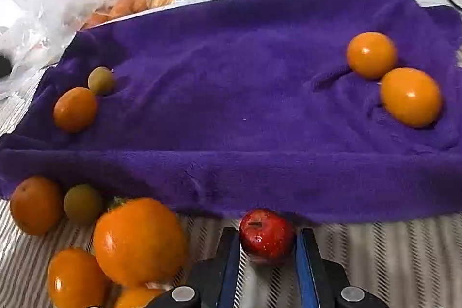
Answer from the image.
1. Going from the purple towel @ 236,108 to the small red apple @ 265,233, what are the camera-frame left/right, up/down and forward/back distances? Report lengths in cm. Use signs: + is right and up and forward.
[2.0, -6.2, -8.6]
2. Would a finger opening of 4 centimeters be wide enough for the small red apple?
yes
